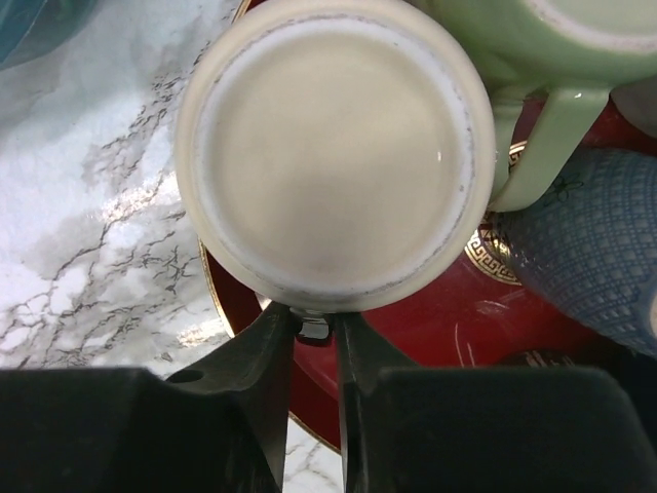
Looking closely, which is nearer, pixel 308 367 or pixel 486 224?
pixel 486 224

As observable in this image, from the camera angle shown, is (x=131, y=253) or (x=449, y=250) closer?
(x=449, y=250)

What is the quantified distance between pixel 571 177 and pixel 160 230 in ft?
0.595

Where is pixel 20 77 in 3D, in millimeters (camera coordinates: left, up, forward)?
(140, 77, 180)

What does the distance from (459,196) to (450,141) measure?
14mm

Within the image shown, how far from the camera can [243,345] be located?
0.306 ft

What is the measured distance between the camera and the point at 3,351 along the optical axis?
22.7cm

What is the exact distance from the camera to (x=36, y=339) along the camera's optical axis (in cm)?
22.3

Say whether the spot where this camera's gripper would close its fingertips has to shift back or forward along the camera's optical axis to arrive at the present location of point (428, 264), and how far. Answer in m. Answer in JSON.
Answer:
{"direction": "back", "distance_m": 0.043}

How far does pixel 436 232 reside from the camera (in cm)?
10.3

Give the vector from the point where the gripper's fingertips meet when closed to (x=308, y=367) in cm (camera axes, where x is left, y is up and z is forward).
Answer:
(0.6, -4.3, 6.5)

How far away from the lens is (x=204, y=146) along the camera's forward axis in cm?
10.0

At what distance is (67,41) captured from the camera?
17.4 centimetres

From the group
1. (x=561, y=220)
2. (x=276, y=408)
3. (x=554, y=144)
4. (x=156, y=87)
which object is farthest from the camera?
(x=156, y=87)

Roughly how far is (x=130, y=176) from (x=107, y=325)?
0.085 metres

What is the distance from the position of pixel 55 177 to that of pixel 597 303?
233mm

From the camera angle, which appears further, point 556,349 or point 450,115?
point 556,349

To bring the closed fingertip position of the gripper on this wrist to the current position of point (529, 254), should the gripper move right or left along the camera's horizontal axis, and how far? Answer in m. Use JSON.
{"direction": "right", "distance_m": 0.083}

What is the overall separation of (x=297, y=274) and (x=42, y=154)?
161 mm

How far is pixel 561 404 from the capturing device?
3.2 cm

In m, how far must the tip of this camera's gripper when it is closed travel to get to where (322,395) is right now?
0.089

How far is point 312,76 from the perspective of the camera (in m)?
0.094

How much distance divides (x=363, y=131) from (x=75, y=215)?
17.0 centimetres

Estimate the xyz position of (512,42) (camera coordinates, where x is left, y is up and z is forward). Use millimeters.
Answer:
(-40, 45, 88)

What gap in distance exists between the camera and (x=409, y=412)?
3.2 cm

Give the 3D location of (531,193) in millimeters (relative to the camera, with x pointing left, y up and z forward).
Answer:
(-67, 18, 134)

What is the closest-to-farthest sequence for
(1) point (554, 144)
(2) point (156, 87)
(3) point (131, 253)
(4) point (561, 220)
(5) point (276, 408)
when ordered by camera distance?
(5) point (276, 408) < (1) point (554, 144) < (4) point (561, 220) < (2) point (156, 87) < (3) point (131, 253)
